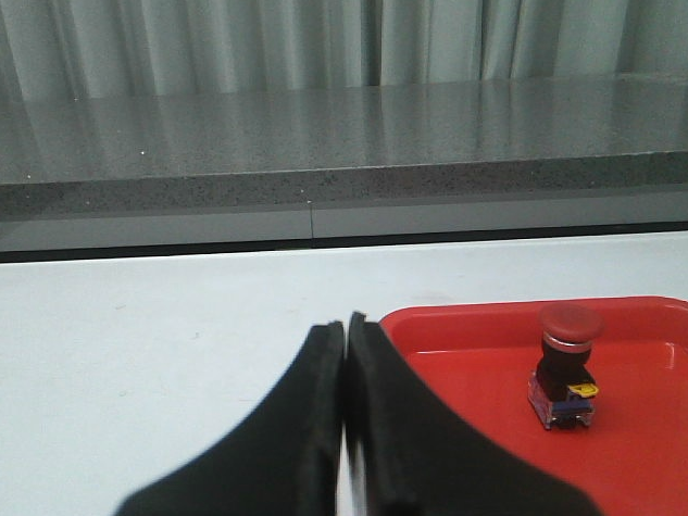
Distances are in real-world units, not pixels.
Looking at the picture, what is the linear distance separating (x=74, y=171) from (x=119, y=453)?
0.387 metres

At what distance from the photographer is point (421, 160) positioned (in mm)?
606

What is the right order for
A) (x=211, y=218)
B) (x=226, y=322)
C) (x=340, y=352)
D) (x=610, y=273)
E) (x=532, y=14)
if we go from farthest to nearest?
(x=532, y=14), (x=211, y=218), (x=610, y=273), (x=226, y=322), (x=340, y=352)

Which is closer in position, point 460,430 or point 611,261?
point 460,430

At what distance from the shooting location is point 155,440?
36.9cm

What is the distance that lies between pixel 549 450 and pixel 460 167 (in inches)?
12.98

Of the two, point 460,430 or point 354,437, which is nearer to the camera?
point 460,430

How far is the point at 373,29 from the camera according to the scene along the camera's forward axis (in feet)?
3.557

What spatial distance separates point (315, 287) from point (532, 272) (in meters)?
0.225

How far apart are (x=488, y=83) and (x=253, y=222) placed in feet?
2.270

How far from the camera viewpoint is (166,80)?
111.0 centimetres

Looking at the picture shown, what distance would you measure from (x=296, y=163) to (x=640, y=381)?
40.2 centimetres

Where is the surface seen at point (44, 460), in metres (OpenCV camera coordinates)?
(-0.195, 0.131, 0.357)

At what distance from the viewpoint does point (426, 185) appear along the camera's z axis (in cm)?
59.9

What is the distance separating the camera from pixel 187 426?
1.246ft

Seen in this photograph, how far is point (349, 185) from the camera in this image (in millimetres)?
599

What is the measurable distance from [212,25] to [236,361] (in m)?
0.849

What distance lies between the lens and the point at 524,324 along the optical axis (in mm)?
437

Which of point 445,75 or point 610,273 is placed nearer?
point 610,273

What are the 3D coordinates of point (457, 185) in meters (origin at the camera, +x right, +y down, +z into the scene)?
(0.127, -0.082, 0.599)

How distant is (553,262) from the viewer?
57.7 cm

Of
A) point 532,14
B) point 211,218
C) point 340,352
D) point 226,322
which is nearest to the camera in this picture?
point 340,352

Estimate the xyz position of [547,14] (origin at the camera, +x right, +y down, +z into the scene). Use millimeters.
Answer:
(415, -498, 1086)
